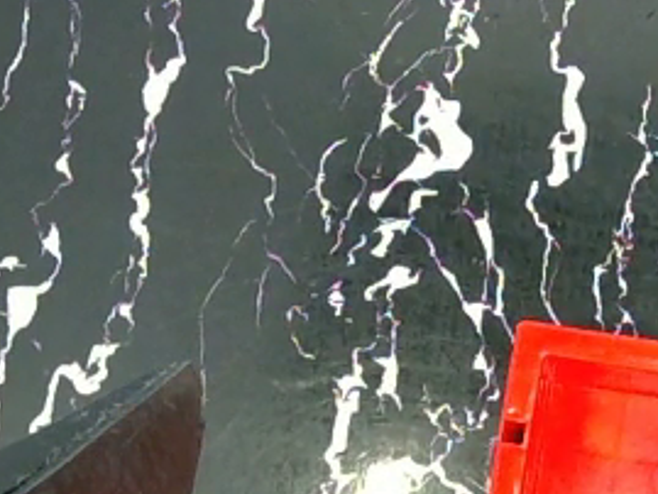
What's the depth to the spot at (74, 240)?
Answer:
0.424 meters
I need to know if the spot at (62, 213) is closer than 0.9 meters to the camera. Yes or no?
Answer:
Yes
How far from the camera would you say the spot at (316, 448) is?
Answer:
0.378 meters
